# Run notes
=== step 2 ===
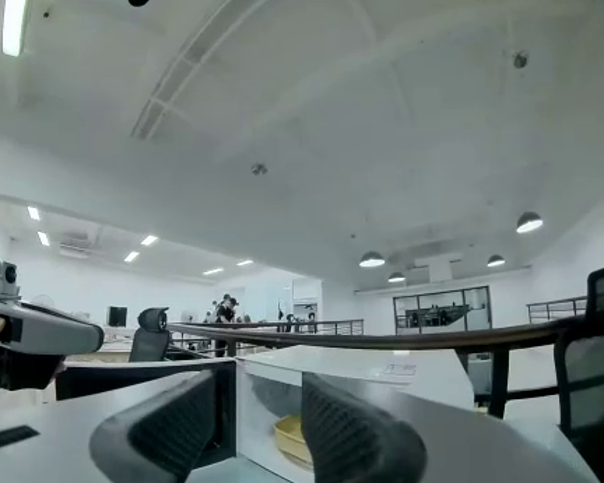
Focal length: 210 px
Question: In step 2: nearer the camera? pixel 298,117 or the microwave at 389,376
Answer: the microwave at 389,376

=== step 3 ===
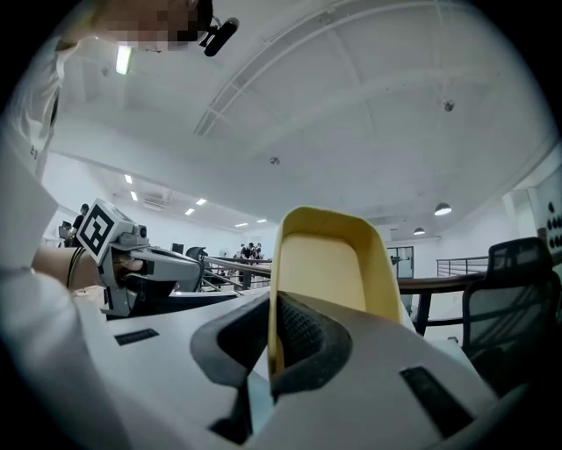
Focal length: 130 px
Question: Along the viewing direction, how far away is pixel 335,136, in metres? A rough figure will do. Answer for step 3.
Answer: 2.4 m

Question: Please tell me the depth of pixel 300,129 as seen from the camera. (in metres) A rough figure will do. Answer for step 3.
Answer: 2.3 m

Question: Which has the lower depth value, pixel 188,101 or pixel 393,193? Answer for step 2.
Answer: pixel 188,101

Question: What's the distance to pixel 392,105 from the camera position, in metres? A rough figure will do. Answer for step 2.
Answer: 2.5 m

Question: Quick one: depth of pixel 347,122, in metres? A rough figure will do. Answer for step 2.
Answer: 2.8 m

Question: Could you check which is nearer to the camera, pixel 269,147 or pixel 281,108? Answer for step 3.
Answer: pixel 281,108

